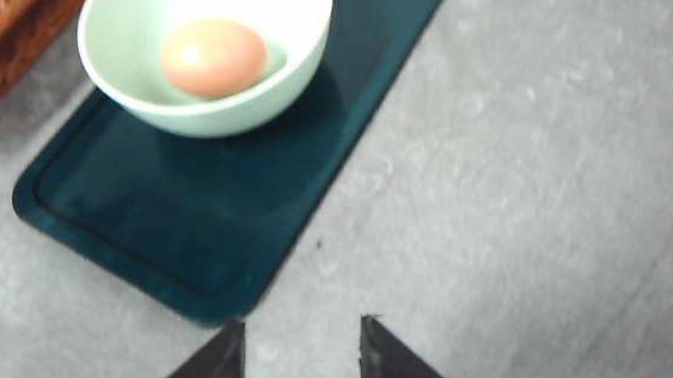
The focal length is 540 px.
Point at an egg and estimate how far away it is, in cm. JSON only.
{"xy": [212, 58], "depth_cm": 27.9}
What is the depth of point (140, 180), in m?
0.31
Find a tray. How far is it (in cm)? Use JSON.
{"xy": [196, 219], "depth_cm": 29.1}
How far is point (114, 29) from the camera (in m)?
0.30
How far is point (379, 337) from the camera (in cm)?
11.3
